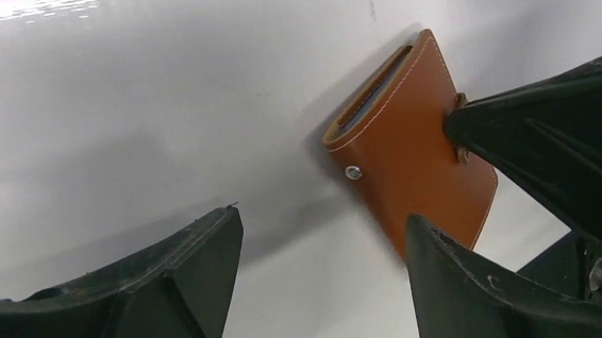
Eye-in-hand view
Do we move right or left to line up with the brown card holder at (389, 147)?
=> Right.
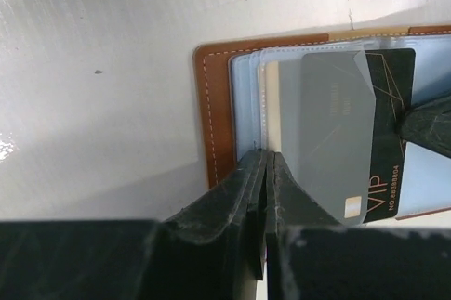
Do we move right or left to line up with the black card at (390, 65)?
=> Right.
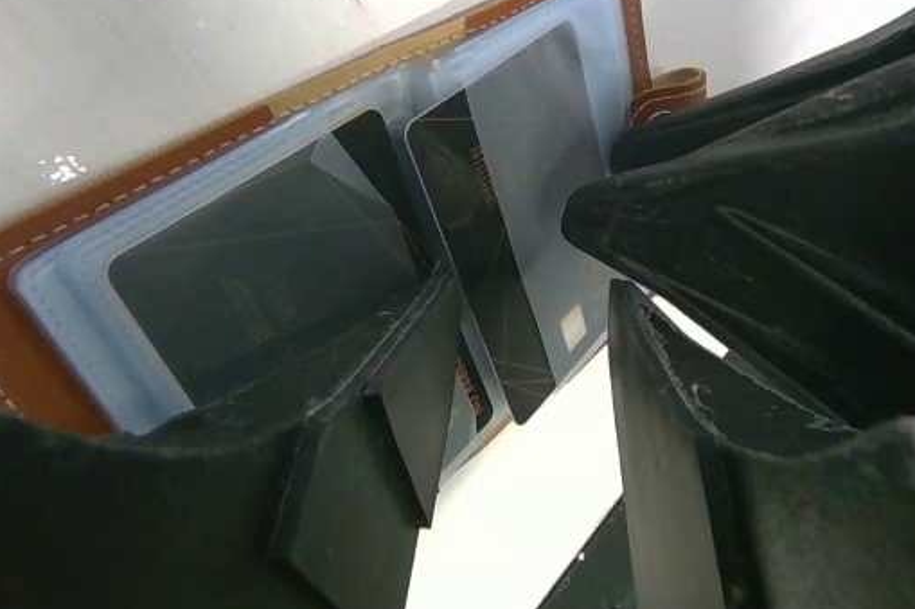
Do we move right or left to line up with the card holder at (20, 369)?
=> Left.
